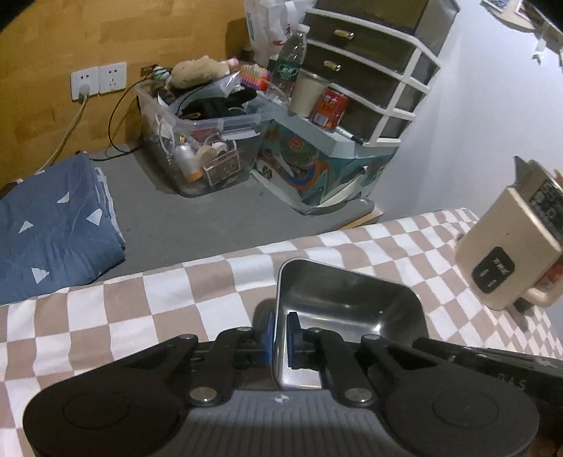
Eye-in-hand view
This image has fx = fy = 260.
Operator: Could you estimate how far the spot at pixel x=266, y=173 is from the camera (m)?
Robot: 0.692 m
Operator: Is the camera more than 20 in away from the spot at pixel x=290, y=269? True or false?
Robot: False
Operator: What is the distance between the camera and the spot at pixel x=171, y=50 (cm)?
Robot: 54.6 cm
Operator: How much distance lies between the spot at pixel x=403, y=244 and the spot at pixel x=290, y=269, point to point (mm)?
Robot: 210 mm
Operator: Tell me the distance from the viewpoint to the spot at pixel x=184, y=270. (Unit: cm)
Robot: 22.1 cm
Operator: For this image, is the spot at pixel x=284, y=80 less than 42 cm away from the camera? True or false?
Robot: False
